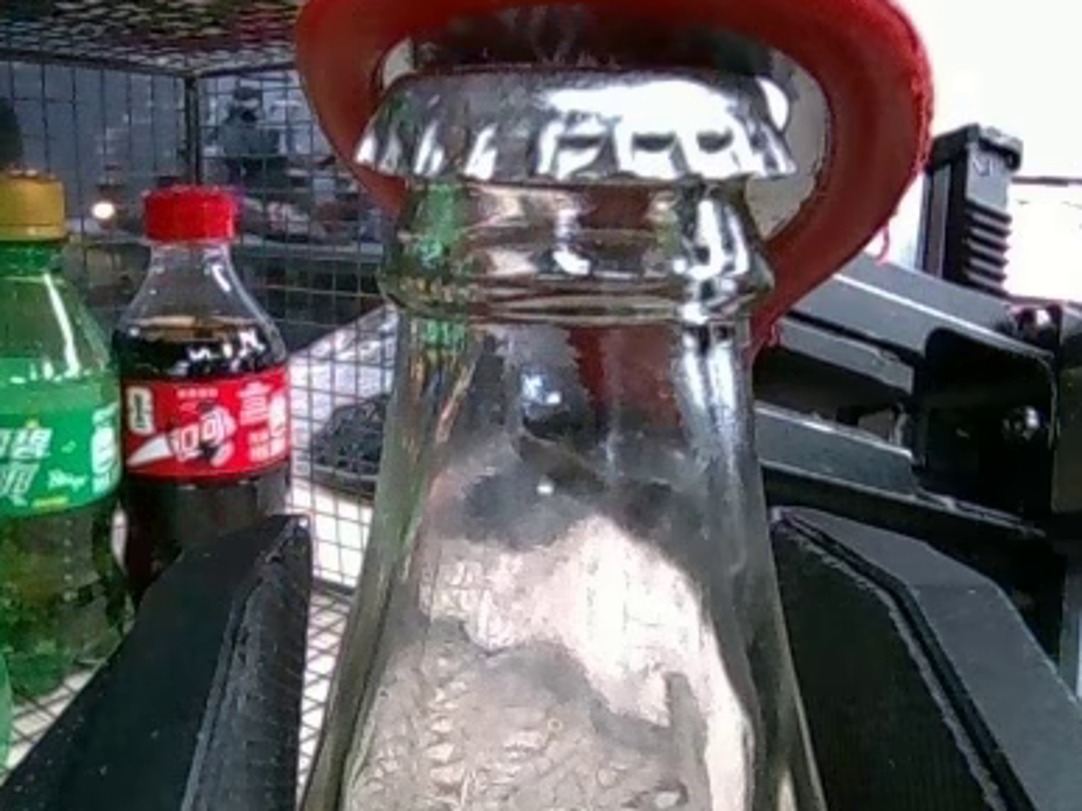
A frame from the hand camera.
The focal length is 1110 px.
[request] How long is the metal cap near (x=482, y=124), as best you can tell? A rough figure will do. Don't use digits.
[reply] Three centimetres
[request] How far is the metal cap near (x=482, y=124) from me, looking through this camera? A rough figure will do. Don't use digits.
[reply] Seven centimetres
